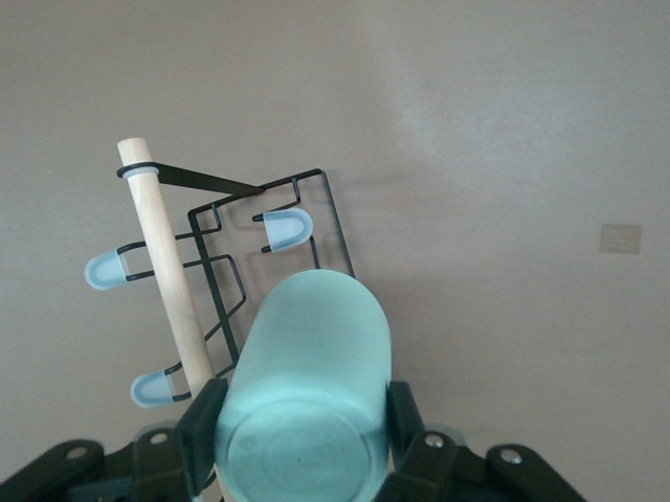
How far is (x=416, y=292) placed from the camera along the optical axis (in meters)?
0.352

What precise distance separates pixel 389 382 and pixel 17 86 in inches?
18.14

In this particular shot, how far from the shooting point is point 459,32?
32.7 centimetres

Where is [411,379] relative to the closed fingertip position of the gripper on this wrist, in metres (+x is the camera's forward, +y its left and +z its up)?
(0.195, -0.077, -0.053)

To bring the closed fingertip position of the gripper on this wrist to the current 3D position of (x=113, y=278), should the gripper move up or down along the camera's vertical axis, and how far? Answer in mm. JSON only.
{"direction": "up", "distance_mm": 45}

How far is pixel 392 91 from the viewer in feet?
1.112

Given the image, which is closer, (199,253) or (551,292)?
(551,292)

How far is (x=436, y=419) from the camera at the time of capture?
14.15 inches

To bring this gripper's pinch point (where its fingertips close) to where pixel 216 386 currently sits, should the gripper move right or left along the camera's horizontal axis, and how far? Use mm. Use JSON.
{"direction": "left", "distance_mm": 33}

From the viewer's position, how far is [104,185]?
38.7 cm

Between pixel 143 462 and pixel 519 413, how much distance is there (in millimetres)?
331

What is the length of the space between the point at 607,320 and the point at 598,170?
0.401 feet

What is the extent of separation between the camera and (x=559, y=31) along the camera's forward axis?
315 mm

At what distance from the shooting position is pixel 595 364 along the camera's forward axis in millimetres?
334

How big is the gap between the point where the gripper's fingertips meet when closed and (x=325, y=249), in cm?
20.6

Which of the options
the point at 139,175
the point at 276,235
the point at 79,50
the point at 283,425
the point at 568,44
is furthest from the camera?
the point at 79,50

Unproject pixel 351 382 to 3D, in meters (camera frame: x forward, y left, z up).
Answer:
(0.125, -0.004, -0.040)

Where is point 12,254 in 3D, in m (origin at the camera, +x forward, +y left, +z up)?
(0.409, 0.332, -0.002)

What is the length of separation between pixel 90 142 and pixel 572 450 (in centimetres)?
51.8

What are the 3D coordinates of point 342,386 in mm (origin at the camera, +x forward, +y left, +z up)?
(121, -2, -40)

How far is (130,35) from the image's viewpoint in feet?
1.212

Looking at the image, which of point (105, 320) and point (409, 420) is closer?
point (409, 420)

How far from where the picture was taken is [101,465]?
10.6 cm

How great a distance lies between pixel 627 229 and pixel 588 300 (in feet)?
0.210

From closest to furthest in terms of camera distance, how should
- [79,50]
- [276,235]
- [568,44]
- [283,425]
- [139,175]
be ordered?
[283,425], [139,175], [276,235], [568,44], [79,50]

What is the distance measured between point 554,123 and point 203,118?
0.299 m

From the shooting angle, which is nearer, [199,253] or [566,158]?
[566,158]
